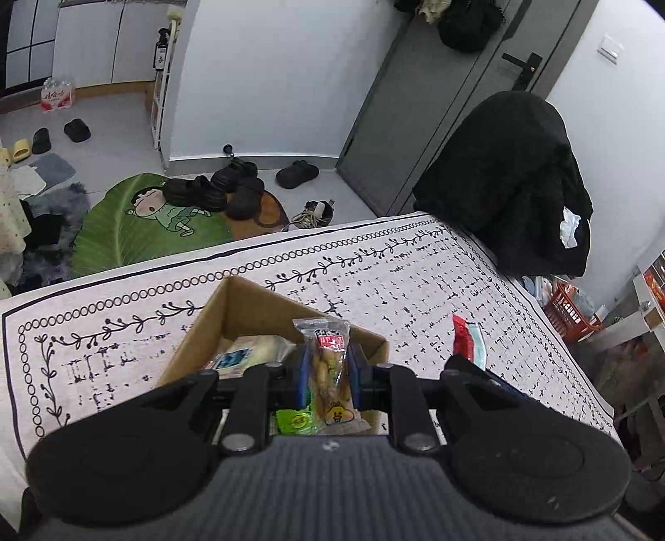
The point at [254, 249] lies at roughly 39.7 centimeters from the camera.
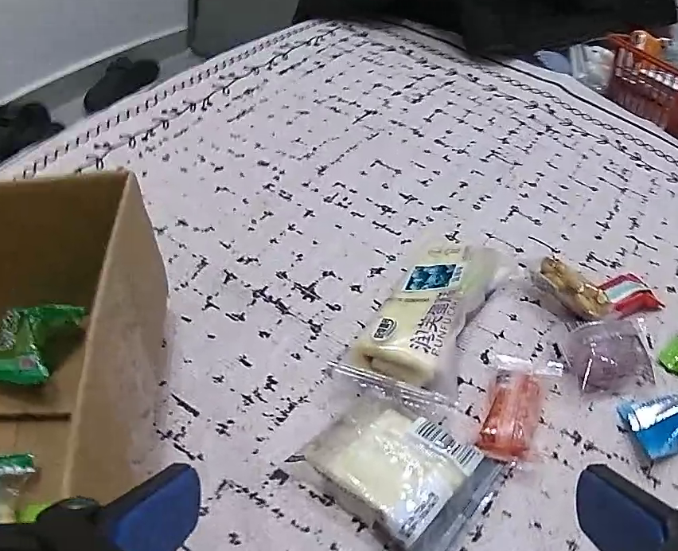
The point at [321, 148] lies at roughly 44.7 centimeters from the camera.
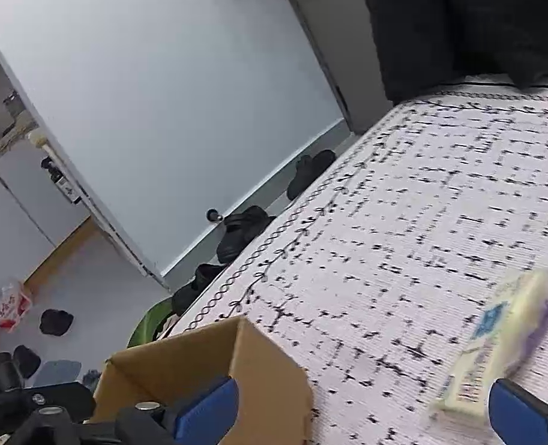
The point at [444, 14] lies at roughly 49.2 centimeters from the camera.
